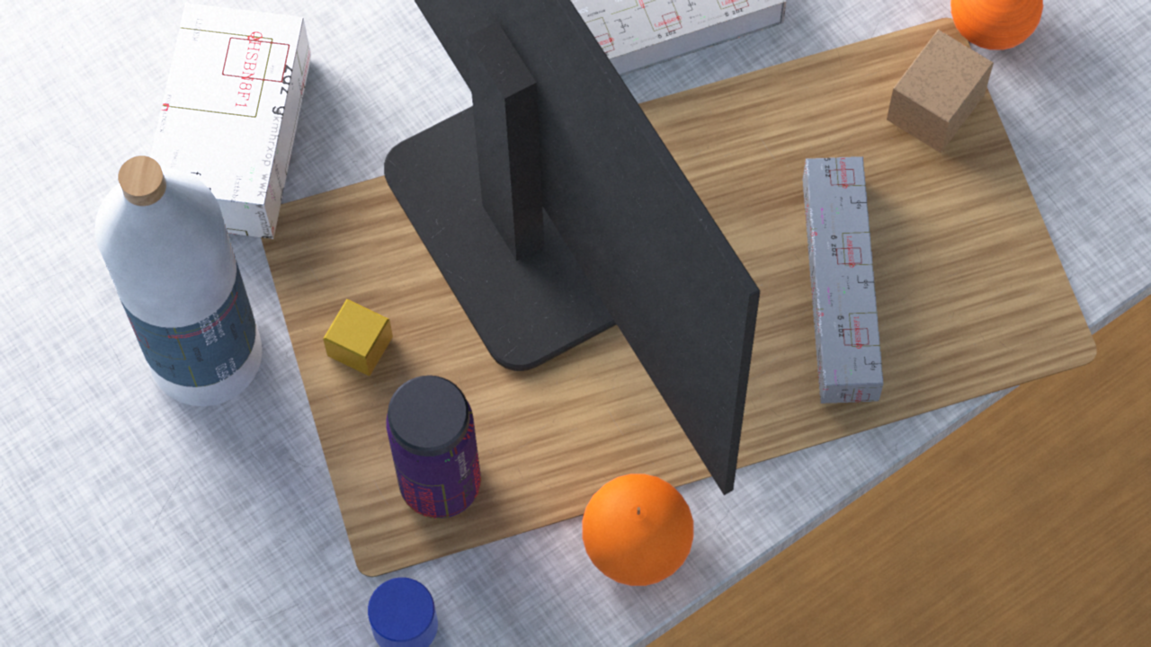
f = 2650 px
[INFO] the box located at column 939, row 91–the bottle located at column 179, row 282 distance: 0.6m
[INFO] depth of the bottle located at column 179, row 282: 1.8m
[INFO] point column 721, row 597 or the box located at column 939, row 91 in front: The box located at column 939, row 91
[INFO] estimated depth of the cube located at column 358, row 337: 2.0m
